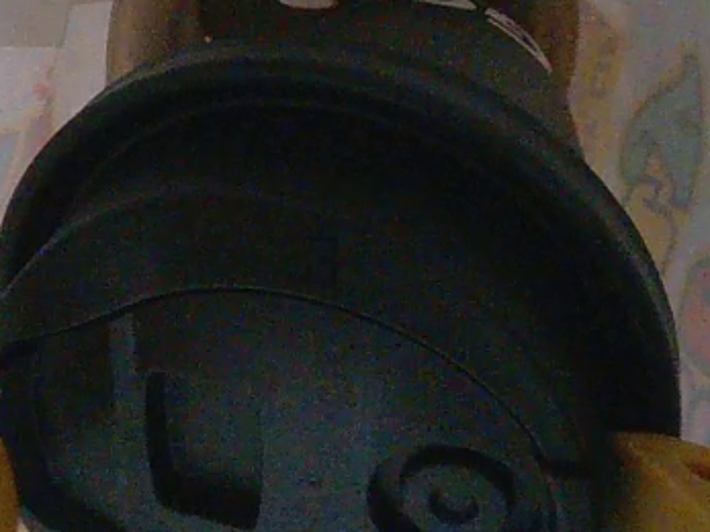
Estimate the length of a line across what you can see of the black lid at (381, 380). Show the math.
Real size ≈ 8.1 cm
Endpoints: (5, 223), (607, 475)
Size in pixels = √((607 − 5)² + (475 − 223)²) = 653 px
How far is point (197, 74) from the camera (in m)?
0.096
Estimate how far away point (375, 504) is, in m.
0.090
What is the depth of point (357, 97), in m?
0.094
